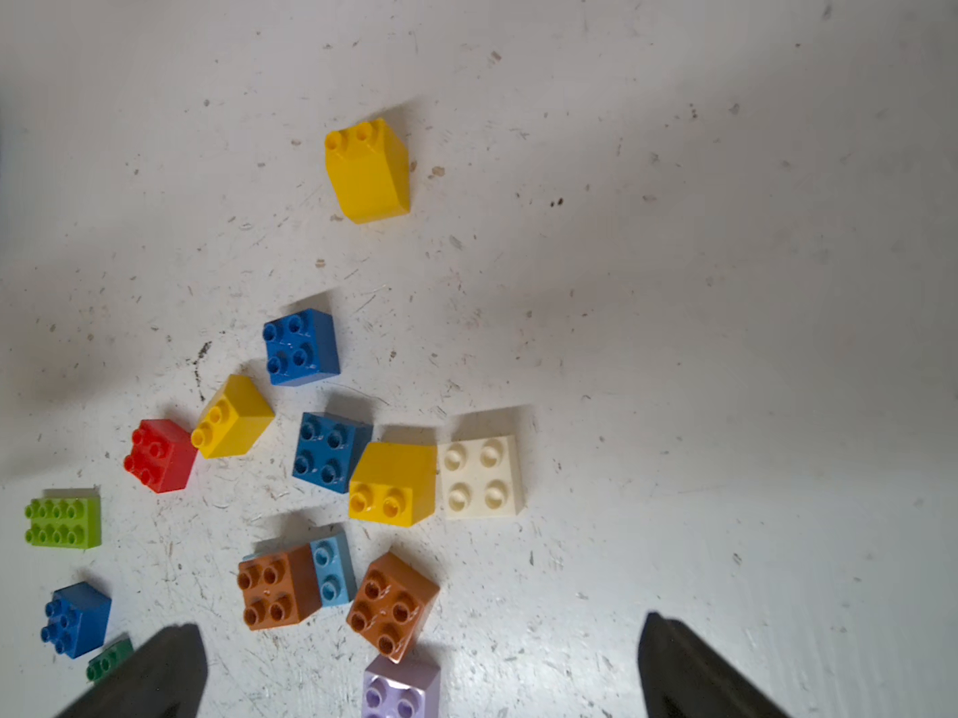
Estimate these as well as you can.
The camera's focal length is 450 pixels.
1. As the gripper's camera sees it, which way, up or down, to aim at the lilac brick located at <400, 707>?
down
2. So how far away from us is the lilac brick located at <400, 707> in this picture in metres? A rough figure will do.
0.20
